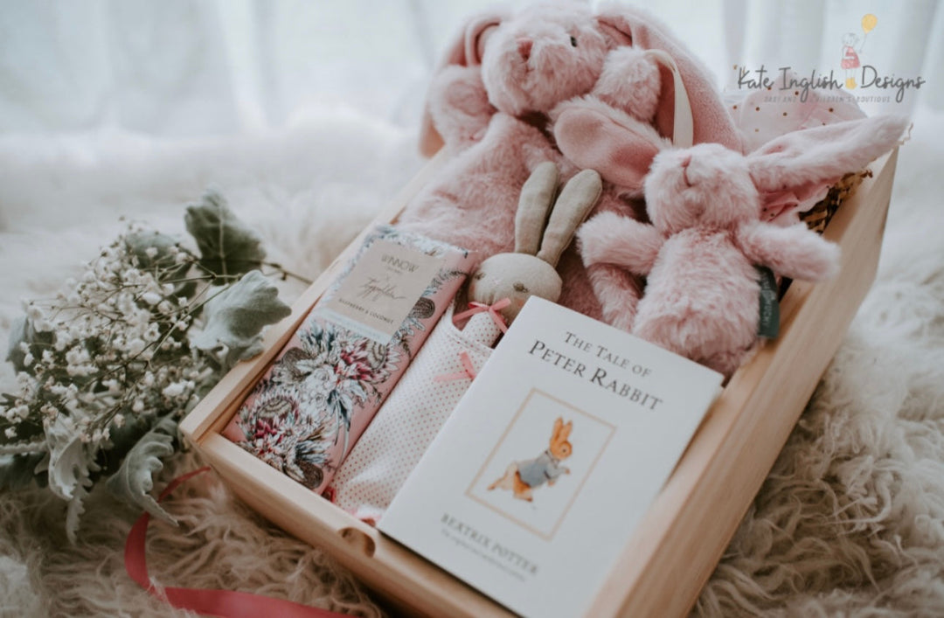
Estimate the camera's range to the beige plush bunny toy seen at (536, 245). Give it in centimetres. 62.0 cm
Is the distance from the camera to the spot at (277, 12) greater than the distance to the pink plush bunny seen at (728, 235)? yes
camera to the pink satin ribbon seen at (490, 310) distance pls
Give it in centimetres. 60.2 cm
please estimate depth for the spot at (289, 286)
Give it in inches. 30.8 in
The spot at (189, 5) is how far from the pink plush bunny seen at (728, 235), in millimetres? 502 mm
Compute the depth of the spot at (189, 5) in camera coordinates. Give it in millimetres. 861 mm
